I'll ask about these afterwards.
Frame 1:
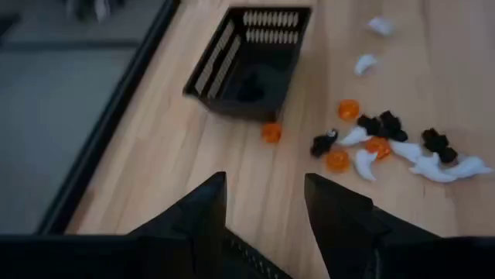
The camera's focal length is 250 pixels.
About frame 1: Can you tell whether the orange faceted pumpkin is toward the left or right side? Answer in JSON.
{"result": "right"}

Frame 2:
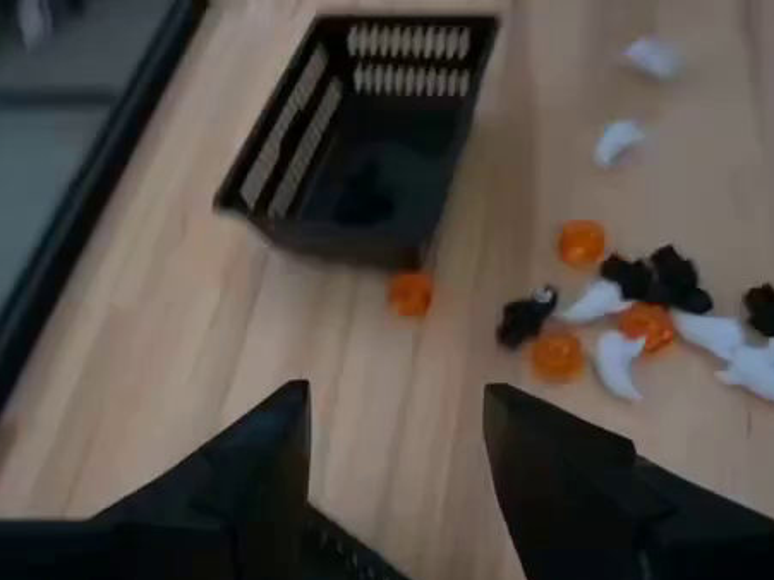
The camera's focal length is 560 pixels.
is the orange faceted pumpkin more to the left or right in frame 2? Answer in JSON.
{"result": "right"}

